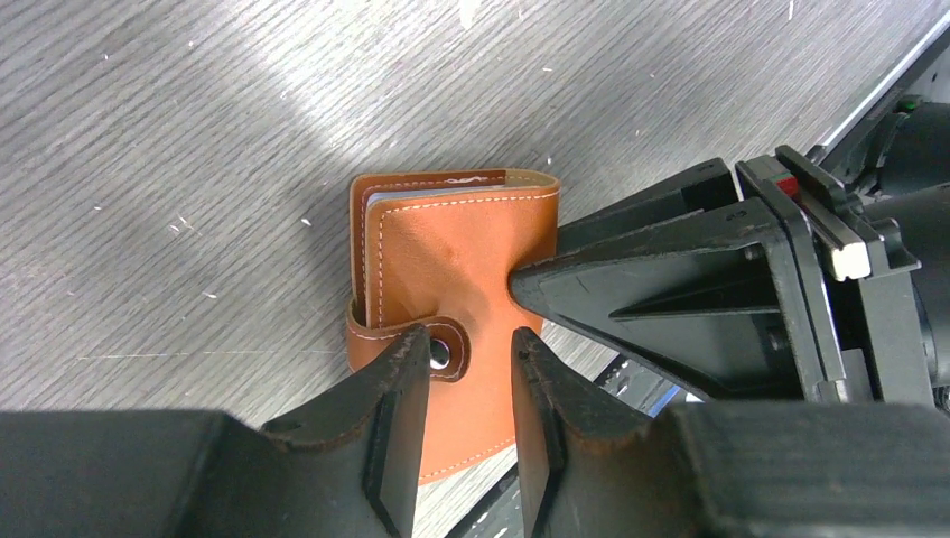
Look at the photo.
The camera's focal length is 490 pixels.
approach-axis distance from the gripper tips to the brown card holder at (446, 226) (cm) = 2
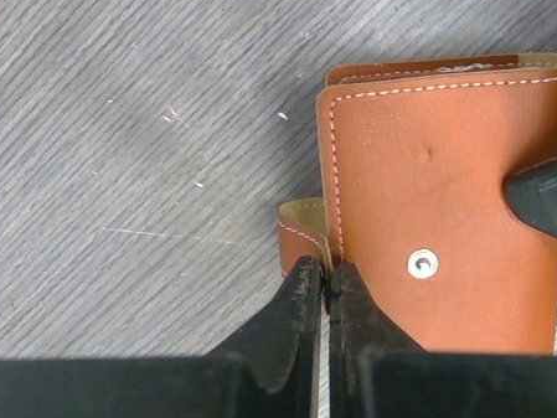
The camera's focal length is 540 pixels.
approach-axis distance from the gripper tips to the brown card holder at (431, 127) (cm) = 2
